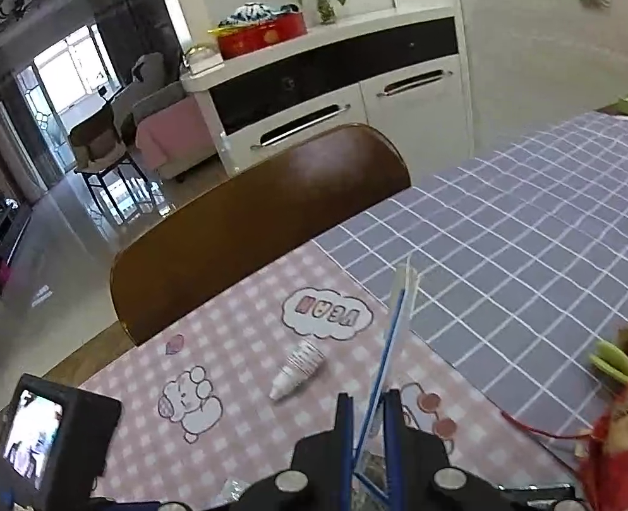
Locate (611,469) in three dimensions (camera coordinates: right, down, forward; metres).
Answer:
(0.152, 0.107, 0.133)

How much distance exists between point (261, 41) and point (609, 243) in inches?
40.28

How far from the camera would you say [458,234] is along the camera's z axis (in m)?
0.410

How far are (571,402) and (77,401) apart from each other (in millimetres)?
316

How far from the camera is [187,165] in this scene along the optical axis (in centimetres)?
273.3

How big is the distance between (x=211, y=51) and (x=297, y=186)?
0.769 m

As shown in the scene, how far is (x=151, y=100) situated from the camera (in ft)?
12.283

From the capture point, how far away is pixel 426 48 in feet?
3.827

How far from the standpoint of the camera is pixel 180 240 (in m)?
0.479

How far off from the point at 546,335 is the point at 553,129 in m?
0.442

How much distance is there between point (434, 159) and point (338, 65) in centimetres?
54.7

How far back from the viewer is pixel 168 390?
0.356 meters

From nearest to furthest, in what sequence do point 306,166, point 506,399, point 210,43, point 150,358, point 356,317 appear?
point 506,399, point 356,317, point 150,358, point 306,166, point 210,43

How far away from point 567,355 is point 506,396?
2.63 inches

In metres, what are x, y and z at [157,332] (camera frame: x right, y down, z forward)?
(-0.198, 0.090, 0.455)

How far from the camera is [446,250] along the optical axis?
39.5 centimetres

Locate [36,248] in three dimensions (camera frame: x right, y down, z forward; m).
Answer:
(-2.801, -0.179, 3.192)

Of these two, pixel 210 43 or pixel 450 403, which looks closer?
pixel 450 403

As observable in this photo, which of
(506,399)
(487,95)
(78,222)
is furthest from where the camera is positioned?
(78,222)

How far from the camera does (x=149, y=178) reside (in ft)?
10.435

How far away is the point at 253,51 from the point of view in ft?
3.331

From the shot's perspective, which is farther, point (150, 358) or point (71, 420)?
point (150, 358)

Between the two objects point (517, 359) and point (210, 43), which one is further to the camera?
point (210, 43)
